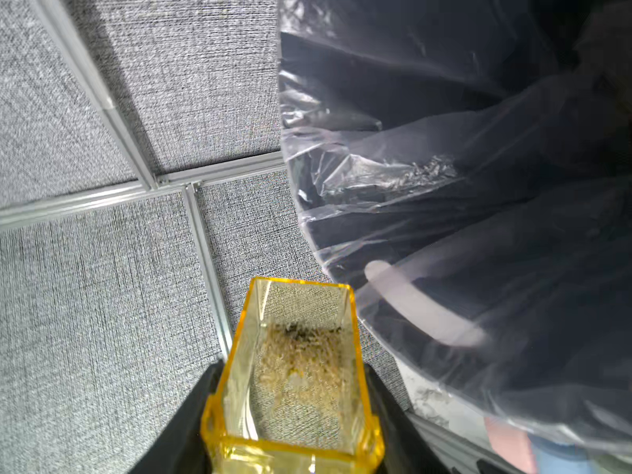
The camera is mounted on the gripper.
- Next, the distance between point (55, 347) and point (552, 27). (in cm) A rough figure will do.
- The distance is about 93 cm.
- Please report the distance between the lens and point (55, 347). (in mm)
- 553 mm from the camera.
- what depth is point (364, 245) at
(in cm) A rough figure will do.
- Looks like 20 cm.
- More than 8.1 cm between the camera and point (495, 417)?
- Yes
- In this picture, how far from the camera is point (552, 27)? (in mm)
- Maybe 224 mm.
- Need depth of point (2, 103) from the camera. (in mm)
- 359 mm, roughly.
